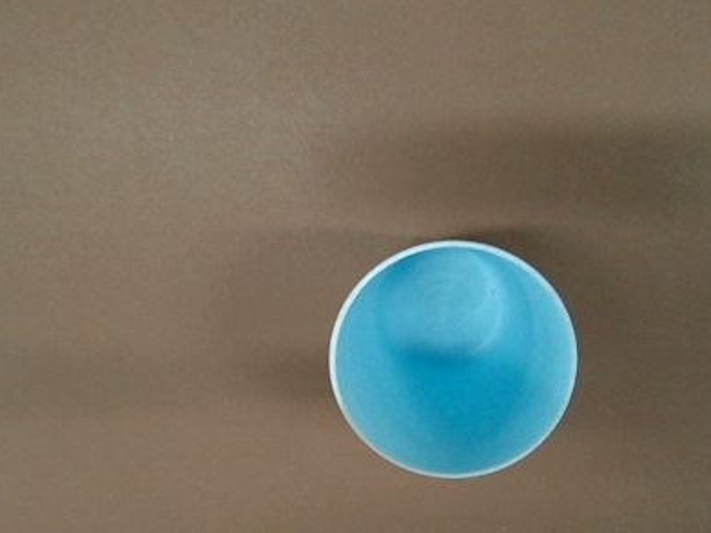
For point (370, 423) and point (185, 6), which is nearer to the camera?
point (370, 423)

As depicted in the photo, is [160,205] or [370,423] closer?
[370,423]

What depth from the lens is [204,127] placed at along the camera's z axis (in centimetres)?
29.4

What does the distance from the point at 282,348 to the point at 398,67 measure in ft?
0.413

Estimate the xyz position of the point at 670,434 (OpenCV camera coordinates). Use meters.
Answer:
(0.135, 0.072, 0.296)

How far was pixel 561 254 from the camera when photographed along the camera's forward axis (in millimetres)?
289

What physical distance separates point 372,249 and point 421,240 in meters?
0.021

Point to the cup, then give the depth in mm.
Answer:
[454, 358], 298 mm

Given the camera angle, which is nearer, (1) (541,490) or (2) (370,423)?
(2) (370,423)

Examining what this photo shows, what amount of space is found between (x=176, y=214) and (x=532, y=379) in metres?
0.161

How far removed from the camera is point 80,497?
32.6 centimetres

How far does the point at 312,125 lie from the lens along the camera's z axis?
0.290 m

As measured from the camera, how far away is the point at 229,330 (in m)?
0.306

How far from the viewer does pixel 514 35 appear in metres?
0.277

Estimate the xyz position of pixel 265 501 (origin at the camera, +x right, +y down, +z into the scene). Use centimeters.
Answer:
(-4.2, 10.9, 31.8)

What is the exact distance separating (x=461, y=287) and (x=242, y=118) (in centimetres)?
11.3

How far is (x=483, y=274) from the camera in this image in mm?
291

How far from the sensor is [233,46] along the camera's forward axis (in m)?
0.288
